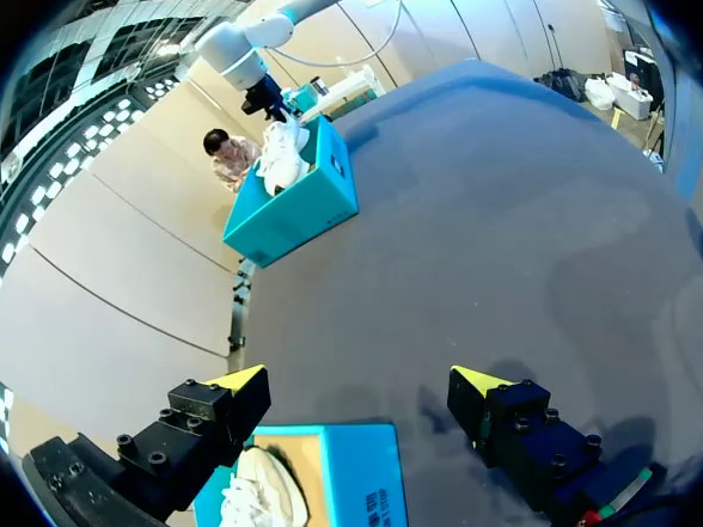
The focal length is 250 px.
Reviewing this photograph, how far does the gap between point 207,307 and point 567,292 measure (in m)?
2.085

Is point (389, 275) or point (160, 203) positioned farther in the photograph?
point (160, 203)

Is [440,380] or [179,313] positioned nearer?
[440,380]

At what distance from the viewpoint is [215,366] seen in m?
1.537

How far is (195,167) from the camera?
212.3 cm

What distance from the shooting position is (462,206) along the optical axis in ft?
1.294

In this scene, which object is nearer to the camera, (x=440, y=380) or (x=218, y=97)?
(x=440, y=380)

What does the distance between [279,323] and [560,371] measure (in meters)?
0.493

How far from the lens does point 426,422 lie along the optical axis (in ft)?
0.844

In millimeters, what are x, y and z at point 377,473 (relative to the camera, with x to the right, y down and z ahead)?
(25, 222, 198)

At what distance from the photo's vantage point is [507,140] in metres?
0.407

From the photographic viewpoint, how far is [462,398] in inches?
3.41

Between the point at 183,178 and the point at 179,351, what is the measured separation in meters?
1.603

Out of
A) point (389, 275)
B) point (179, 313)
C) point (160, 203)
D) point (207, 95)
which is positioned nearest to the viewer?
point (389, 275)

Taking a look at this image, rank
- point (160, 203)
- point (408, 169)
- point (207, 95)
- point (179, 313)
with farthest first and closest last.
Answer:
point (207, 95) → point (160, 203) → point (179, 313) → point (408, 169)

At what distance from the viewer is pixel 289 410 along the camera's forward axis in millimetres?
374

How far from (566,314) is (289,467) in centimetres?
46.2

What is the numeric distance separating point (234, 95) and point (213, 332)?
233.7cm

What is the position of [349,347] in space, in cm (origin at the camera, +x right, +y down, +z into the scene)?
(-0.3, 13.0, 37.8)

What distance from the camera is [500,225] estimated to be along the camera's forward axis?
33.6 centimetres

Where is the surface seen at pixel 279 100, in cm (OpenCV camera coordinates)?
(-19.4, -43.3, 55.2)

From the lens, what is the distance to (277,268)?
1.972 ft

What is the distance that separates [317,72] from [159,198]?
1782mm
